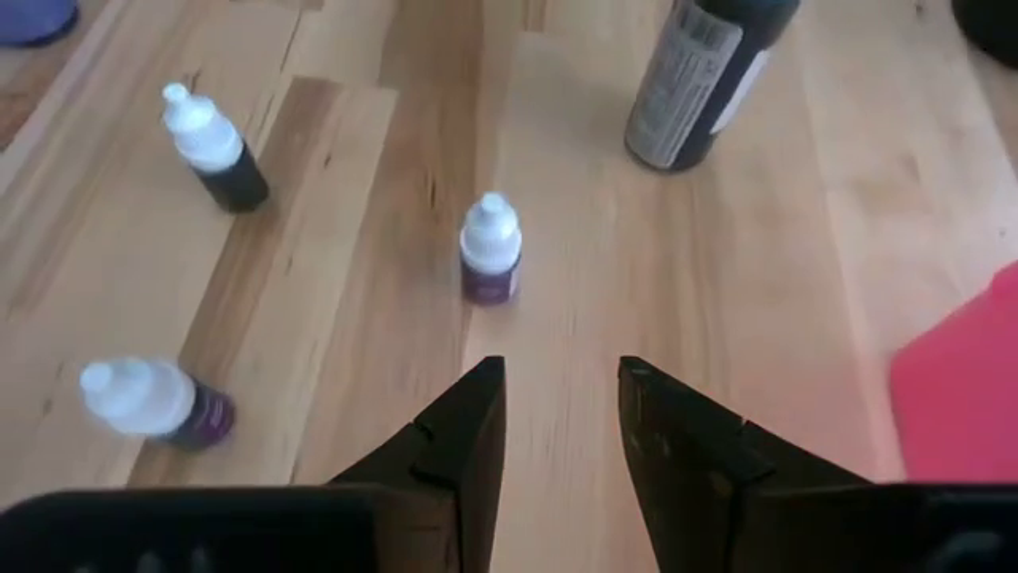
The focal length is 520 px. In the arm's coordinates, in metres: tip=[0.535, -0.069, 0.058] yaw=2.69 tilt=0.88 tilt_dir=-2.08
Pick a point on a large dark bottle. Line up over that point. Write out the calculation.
Large dark bottle: pixel (722, 32)
Where the gripper would land: (539, 438)
Error right in the picture ≈ 0.048 m
Error up in the picture ≈ 0.100 m
Picture right, in the arm's axes = (cos(yaw), sin(yaw)) = (cos(2.69), sin(2.69)) = (-0.900, 0.436)
Picture up, in the arm's axes = (-sin(yaw), cos(yaw)) = (-0.436, -0.900)
Move = error right × picture right + error up × picture up = 0.048 × (-0.900, 0.436) + 0.100 × (-0.436, -0.900) = (-0.087, -0.069) m
New position = tip + move = (0.535, -0.069) + (-0.087, -0.069) = (0.448, -0.138) m
Length of the move = √((-0.087)² + (-0.069)²) = 0.111 m
Lined up to begin with (within 0.02 m)? 0.111 ≥ 0.02, so no
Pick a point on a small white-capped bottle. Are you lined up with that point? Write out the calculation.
Small white-capped bottle: pixel (489, 236)
Where the gripper would land: (539, 438)
Error right in the picture ≈ -0.017 m
Error up in the picture ≈ 0.043 m
Picture right, in the arm's axes = (cos(yaw), sin(yaw)) = (cos(2.69), sin(2.69)) = (-0.900, 0.436)
Picture up, in the arm's axes = (-sin(yaw), cos(yaw)) = (-0.436, -0.900)
Move = error right × picture right + error up × picture up = -0.017 × (-0.900, 0.436) + 0.043 × (-0.436, -0.900) = (-0.003, -0.046) m
New position = tip + move = (0.535, -0.069) + (-0.003, -0.046) = (0.532, -0.115) m
Length of the move = √((-0.003)² + (-0.046)²) = 0.046 m
Lined up (within 0.02 m)? 0.046 ≥ 0.02, so no
